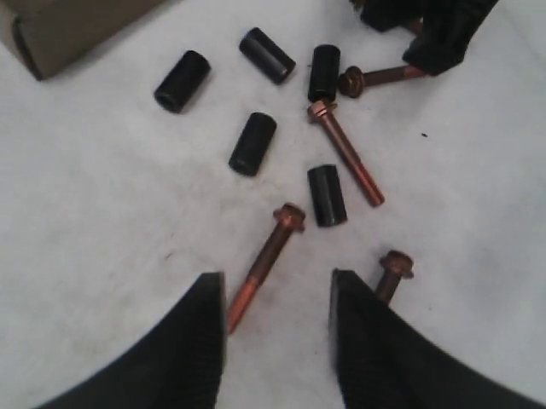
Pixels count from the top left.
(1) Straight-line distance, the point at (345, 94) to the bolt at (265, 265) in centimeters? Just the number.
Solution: 11.7
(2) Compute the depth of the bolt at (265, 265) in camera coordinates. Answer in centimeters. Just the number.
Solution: 21.6
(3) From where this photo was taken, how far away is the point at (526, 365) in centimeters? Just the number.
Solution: 25.4
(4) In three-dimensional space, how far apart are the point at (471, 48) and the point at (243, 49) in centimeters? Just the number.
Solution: 16.1
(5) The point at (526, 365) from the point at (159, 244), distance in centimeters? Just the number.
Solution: 22.7
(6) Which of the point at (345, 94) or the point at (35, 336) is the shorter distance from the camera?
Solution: point at (35, 336)
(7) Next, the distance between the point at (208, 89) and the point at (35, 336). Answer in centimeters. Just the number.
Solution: 15.2
